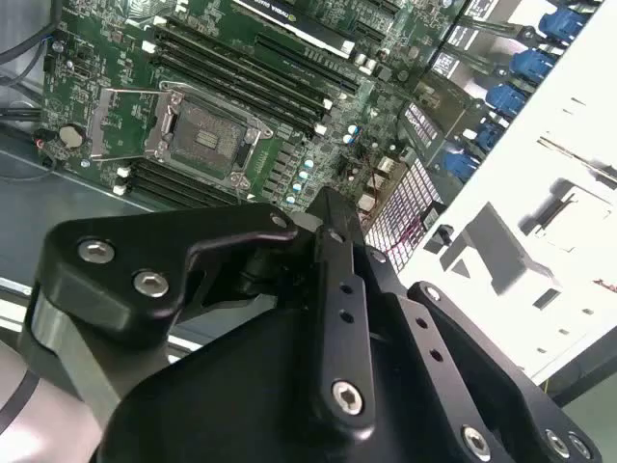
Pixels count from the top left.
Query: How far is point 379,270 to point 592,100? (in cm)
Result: 31.7 cm or so.
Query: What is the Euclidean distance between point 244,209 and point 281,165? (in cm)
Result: About 24.7 cm, straight-line.
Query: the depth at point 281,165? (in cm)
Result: Roughly 34.8 cm from the viewpoint.
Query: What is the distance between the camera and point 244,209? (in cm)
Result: Its depth is about 10.7 cm.
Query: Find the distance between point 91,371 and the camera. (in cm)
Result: About 6.5 cm from the camera.
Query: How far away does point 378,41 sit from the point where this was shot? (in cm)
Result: Maybe 29.2 cm.
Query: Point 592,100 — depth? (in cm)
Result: Roughly 31.5 cm from the viewpoint.
